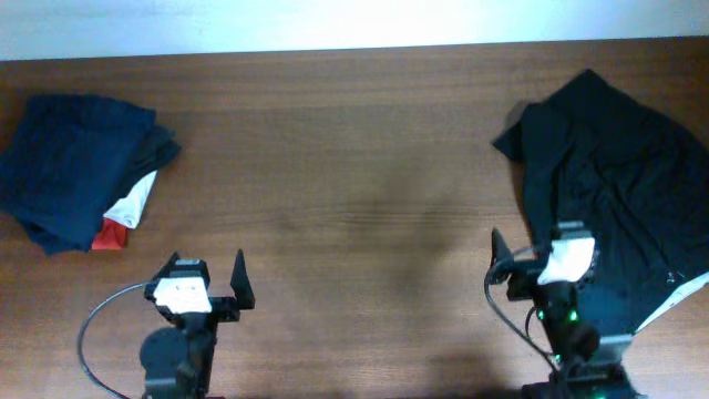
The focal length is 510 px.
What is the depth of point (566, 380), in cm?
61.1
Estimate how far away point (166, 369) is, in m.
0.58
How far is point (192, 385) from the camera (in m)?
0.63
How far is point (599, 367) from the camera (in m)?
0.58
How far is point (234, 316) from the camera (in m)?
0.73
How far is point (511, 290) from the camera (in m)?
0.69
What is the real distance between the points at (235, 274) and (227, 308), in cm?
4.9
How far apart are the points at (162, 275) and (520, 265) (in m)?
0.50
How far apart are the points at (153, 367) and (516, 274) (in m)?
0.46
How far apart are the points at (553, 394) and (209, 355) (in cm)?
43.4
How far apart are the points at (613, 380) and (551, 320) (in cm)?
9.6
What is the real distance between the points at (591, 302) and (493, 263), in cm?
17.6
